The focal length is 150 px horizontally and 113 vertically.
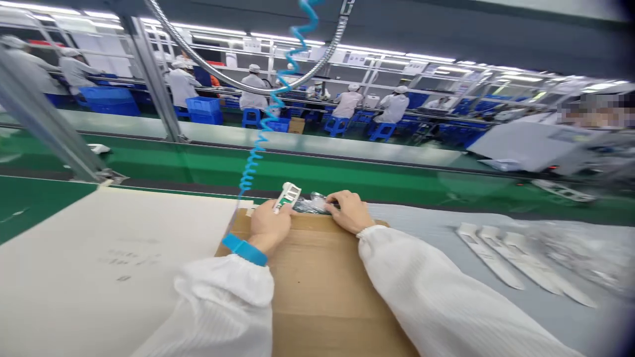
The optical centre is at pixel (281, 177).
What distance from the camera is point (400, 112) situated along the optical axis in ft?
9.663

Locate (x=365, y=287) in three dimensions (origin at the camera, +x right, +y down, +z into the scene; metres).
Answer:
(0.130, 0.227, 0.240)

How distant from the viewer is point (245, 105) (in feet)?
10.319

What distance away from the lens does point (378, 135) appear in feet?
11.338

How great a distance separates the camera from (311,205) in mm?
396

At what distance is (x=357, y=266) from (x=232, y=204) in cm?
29.6

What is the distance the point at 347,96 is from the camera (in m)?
2.958

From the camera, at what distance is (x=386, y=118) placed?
3.250m

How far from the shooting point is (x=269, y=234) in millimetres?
227

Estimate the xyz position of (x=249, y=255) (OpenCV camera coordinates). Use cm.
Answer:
(-4.2, 13.9, 20.6)

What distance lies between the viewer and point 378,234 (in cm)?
25.7

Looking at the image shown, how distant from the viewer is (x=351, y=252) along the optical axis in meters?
0.288

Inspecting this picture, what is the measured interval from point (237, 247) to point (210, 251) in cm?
9.7

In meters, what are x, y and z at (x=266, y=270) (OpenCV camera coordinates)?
(-0.020, 0.168, 0.208)
